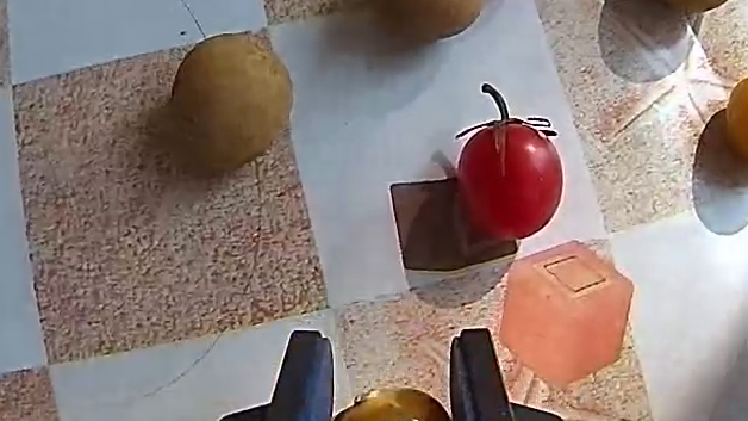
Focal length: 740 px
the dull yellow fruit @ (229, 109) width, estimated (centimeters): 2.6
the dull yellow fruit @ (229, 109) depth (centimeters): 14.0
